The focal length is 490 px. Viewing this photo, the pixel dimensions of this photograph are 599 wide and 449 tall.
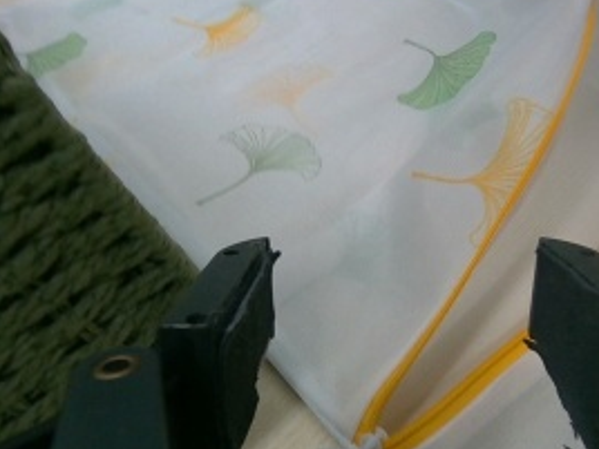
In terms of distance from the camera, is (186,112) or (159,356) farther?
(186,112)

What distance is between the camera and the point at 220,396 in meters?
0.071

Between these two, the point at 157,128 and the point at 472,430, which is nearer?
the point at 472,430

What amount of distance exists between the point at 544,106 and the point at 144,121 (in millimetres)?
205

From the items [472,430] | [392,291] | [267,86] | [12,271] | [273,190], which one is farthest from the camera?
[267,86]

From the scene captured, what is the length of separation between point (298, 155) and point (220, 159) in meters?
0.039

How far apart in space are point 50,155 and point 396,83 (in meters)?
0.185

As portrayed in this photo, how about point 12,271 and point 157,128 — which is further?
point 157,128

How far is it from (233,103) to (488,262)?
15.9cm

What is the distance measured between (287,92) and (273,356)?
14.7 centimetres

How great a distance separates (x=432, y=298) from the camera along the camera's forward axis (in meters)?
0.174

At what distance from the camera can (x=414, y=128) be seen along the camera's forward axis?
228mm

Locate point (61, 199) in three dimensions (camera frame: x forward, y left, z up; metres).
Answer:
(0.113, 0.051, 0.005)

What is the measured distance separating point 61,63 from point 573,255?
32.8cm

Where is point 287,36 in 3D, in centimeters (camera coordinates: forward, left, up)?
(29.6, 0.6, 11.2)

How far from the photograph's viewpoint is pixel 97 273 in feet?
0.425

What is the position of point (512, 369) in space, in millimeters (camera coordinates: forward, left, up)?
(152, -71, -48)

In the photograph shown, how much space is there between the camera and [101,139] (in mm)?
271

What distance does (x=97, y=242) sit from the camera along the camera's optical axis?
0.125 m

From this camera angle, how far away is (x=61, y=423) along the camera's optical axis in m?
0.059

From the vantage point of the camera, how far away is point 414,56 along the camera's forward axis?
26.1 cm

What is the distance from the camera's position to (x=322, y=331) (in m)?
0.175

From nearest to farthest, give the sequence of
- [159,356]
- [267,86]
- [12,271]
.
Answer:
[159,356], [12,271], [267,86]
